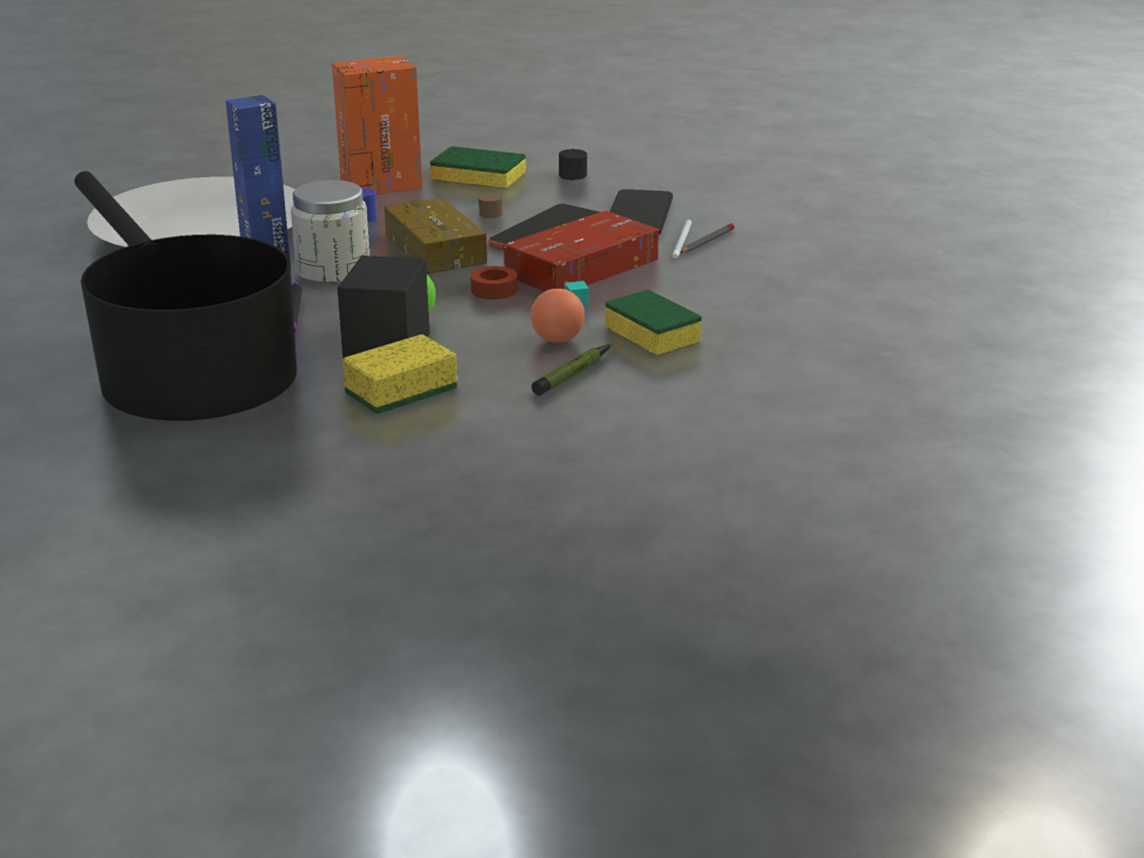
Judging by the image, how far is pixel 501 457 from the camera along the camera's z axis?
146.6 centimetres

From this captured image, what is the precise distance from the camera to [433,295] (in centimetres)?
172.6

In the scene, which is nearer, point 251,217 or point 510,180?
point 251,217

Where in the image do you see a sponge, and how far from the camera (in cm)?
[653, 321], 166.1 cm

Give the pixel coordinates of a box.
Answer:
[436, 234]

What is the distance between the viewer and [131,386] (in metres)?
1.528

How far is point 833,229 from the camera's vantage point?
6.509ft

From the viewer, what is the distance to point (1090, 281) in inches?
72.02

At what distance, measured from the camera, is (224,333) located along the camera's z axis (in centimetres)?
150.4

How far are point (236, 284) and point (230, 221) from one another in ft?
1.187

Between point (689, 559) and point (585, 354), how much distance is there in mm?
376

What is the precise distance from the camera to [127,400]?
1.540 metres

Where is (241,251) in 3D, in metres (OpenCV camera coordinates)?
(-0.340, -0.183, 1.653)

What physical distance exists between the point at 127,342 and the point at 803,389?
651mm

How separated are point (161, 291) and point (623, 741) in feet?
2.653

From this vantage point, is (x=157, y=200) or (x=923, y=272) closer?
(x=923, y=272)

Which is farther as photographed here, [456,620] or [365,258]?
[365,258]

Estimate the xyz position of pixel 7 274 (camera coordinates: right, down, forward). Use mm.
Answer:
(-656, -180, 1868)

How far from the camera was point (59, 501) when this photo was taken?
4.587 ft
